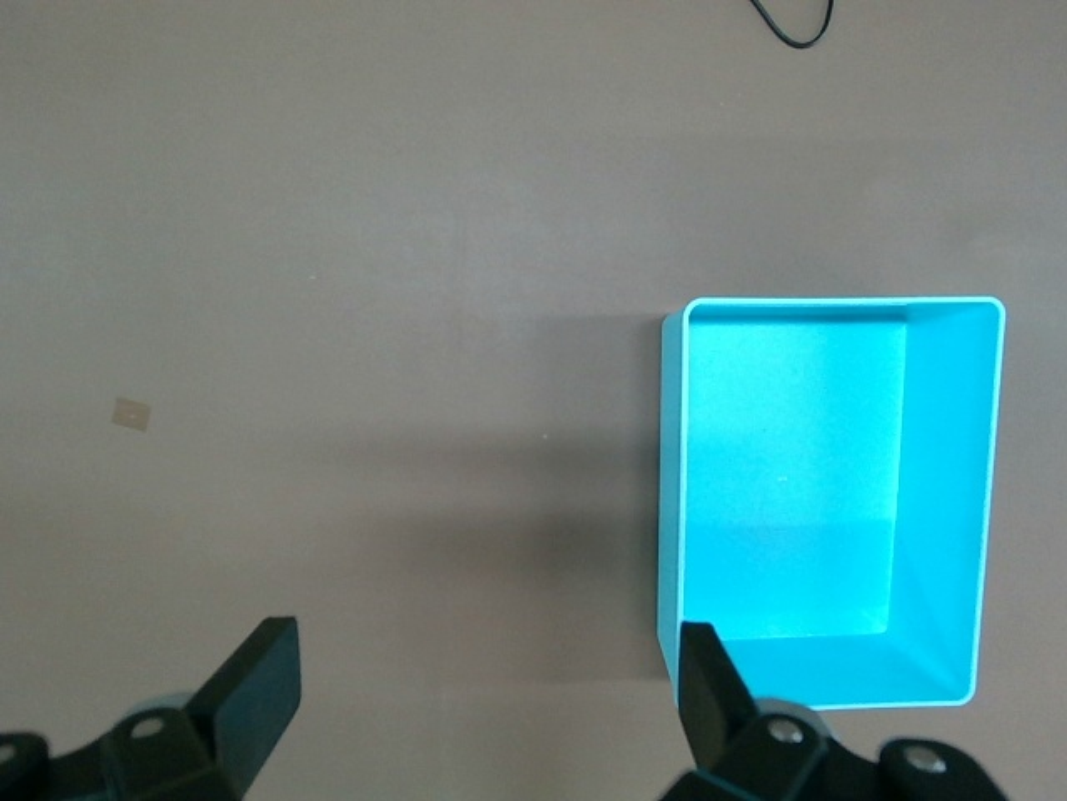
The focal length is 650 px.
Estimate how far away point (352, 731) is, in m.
0.586
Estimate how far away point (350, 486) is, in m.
0.560
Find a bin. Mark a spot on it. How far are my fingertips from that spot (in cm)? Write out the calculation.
Where the fingertips would meet: at (495, 638), depth ≈ 16.4 cm
Bin: at (951, 501), depth ≈ 52.6 cm
Ahead = object depth − fingertip depth = 52.6 − 16.4 = 36.2 cm
Right of the fingertips ≈ 35.1 cm
Down from the fingertips ≈ 2.1 cm
Distance = √(ahead² + right² + down²) = √(36.2² + 35.1² + 2.1²) = 50.5 cm
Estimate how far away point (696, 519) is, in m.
0.578
